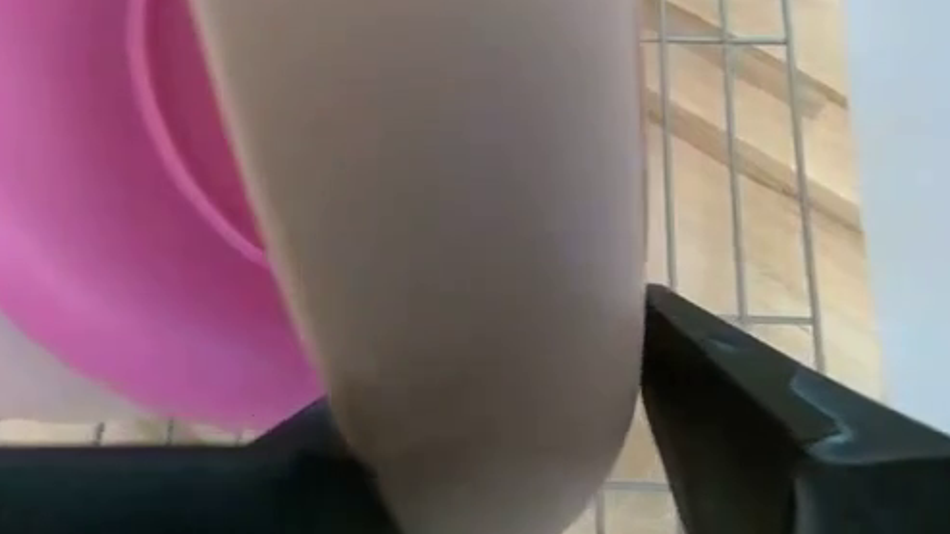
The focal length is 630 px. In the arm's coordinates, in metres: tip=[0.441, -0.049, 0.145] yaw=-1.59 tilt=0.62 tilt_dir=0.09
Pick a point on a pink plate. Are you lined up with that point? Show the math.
Pink plate: pixel (74, 230)
Spot straight below the gripper: (558, 311)
Gap right in the picture ≈ -0.093 m
Gap up in the picture ≈ 0.015 m
Picture right, in the arm's axes = (cos(yaw), sin(yaw)) = (cos(-1.59), sin(-1.59)) = (-0.019, -1.000)
Picture up, in the arm's axes = (-sin(yaw), cos(yaw)) = (1.000, -0.019)
Move = gap right × picture right + gap up × picture up = -0.093 × (-0.019, -1.000) + 0.015 × (1.000, -0.019) = (0.017, 0.093) m
New position = tip + move = (0.441, -0.049) + (0.017, 0.093) = (0.458, 0.044) m
Length of the move = √(0.017² + 0.093²) = 0.095 m
Lined up (within 0.02 m)? 0.095 ≥ 0.02, so no
